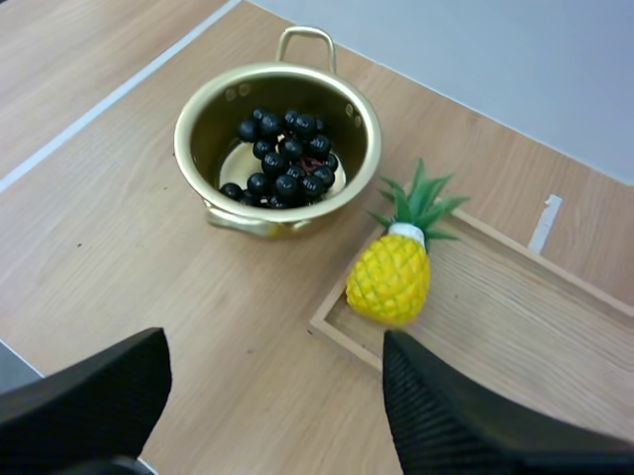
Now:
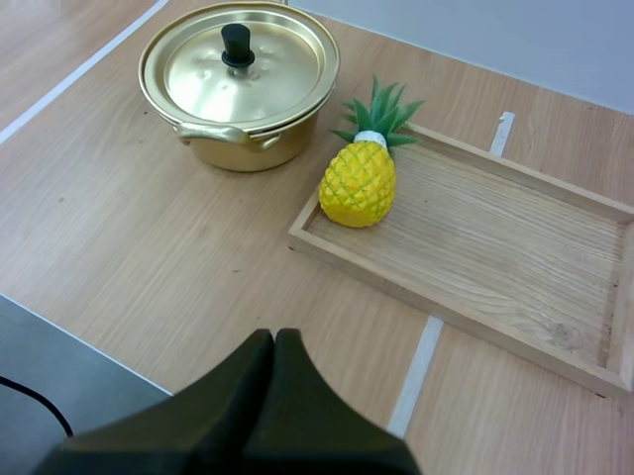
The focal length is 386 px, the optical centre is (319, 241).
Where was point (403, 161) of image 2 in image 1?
[438, 246]
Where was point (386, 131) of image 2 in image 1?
[426, 225]
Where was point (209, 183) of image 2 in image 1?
[232, 245]
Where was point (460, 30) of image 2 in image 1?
[515, 99]
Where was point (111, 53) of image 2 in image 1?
[145, 81]
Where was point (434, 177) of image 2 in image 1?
[468, 269]
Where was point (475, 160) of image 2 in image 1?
[514, 256]
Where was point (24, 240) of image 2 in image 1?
[37, 288]
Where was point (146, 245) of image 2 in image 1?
[160, 310]
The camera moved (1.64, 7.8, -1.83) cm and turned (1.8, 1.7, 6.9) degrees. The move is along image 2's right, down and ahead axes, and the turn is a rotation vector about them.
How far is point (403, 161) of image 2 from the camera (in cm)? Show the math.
In image 1: (438, 246)
Lens distortion: small
Without the rotation = (438, 246) rotated by (-1.8, -1.7, -6.9) degrees = (426, 244)
Disparity in y = 244 - 161 = 83 px
Pixels from centre = 244 - 241 = 3 px
Depth = (focal length * move down - pixels from centre * move ahead) / disparity = (386 * 7.8 - 3 * (-1.83)) / 83 = (3010.8 - (-5.49)) / 83 = 3016.29 / 83 = 36.3 cm
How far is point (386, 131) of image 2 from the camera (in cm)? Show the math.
In image 1: (426, 225)
Lens distortion: small
Without the rotation = (426, 225) rotated by (-1.8, -1.7, -6.9) degrees = (412, 225)
Disparity in y = 225 - 131 = 94 px
Pixels from centre = 225 - 241 = -16 px
Depth = (focal length * move down - pixels from centre * move ahead) / disparity = (386 * 7.8 - (-16) * (-1.83)) / 94 = (3010.8 - 29.28) / 94 = 2981.52 / 94 = 31.7 cm
